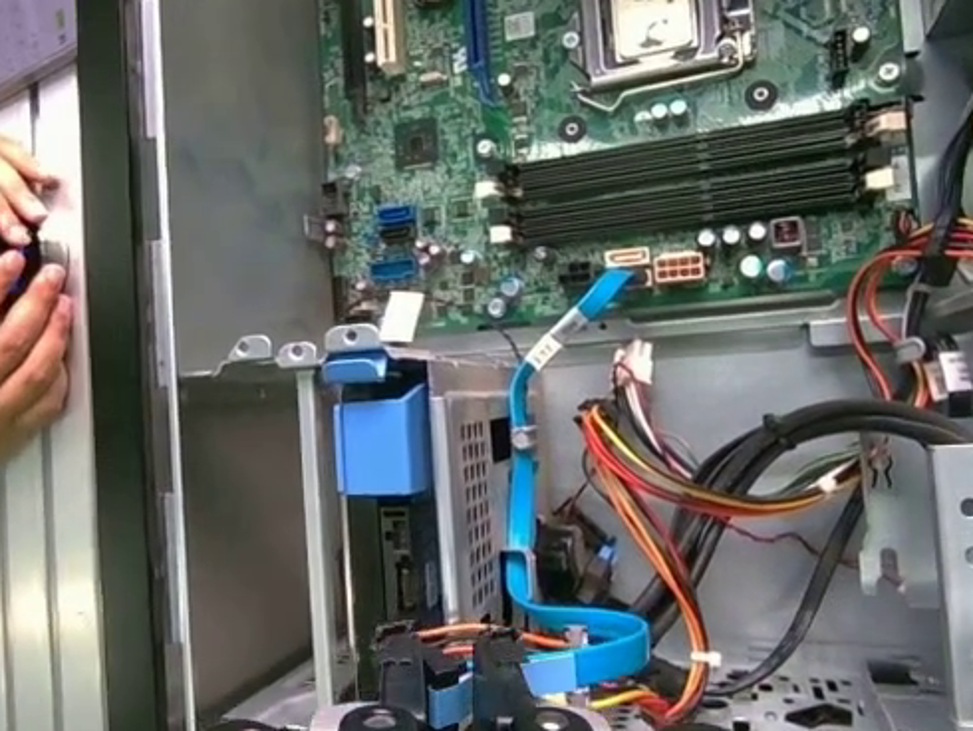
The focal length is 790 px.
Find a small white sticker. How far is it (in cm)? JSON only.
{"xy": [521, 24], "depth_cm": 35.5}
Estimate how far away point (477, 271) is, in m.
0.36
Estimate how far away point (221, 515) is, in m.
0.29
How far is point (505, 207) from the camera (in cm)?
34.6
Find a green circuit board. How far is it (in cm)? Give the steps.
Location: (431, 130)
Endpoints: (324, 109), (903, 81)
Size in the image = √((903 − 324)² + (109 − 81)²) = 580 px
True size ≈ 25.0 cm
Depth = focal length × true size ÷ size in the image = 790 × 25.0 ÷ 580 = 34.1 cm
